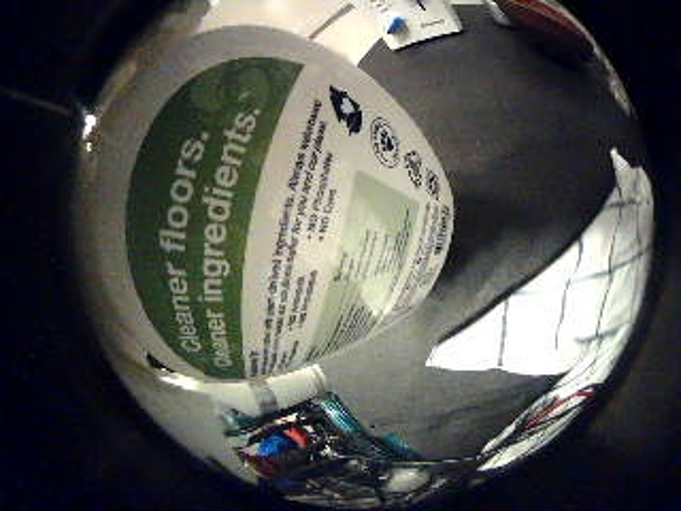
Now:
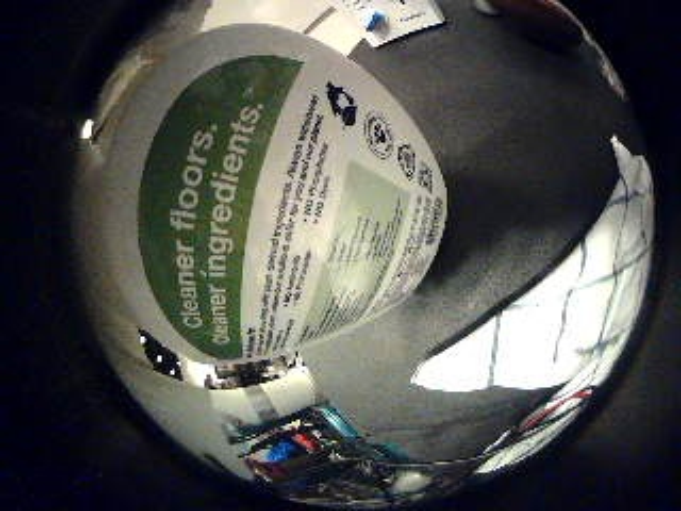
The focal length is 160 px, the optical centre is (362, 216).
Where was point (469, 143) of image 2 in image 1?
[478, 153]
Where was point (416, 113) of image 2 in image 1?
[429, 121]
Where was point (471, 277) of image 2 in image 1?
[477, 273]
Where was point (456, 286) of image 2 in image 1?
[463, 281]
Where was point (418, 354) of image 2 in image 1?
[426, 345]
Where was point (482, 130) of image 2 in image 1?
[490, 142]
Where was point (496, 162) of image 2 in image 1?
[502, 172]
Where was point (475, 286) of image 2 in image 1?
[480, 281]
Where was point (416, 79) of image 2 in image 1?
[429, 87]
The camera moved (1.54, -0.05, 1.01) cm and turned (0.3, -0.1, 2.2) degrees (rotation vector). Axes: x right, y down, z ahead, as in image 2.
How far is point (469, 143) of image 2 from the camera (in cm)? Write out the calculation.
In image 1: (478, 153)
Lens distortion: too large to triangulate
Depth ≈ 11.1 cm
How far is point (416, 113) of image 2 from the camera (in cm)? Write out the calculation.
In image 1: (429, 121)
Lens distortion: too large to triangulate
Depth ≈ 15.1 cm
